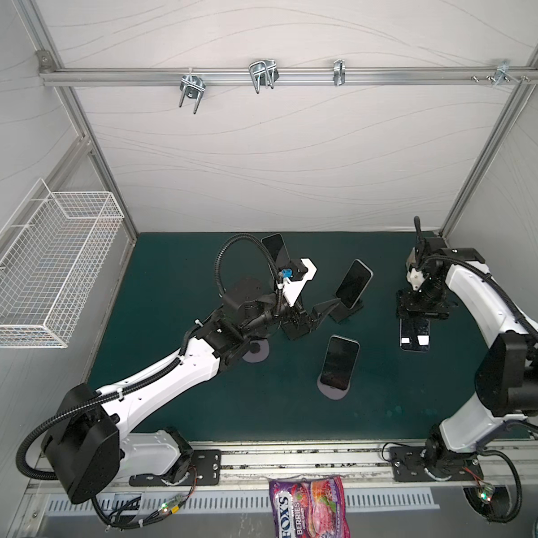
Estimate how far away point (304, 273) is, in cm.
58.5
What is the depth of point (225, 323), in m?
0.612
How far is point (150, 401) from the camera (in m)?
0.456
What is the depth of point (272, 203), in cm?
116.9
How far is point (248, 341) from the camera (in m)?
0.586
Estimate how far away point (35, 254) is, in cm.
72.3
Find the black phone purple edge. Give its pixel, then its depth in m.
(357, 274), 0.940 m
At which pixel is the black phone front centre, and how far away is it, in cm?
(341, 363), 79.3 cm
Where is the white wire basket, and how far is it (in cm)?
(29, 286), 69.3 cm
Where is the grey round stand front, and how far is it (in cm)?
(333, 392), 86.1 cm
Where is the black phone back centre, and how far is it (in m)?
(274, 246), 1.020 m
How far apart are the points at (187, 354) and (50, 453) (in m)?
0.208
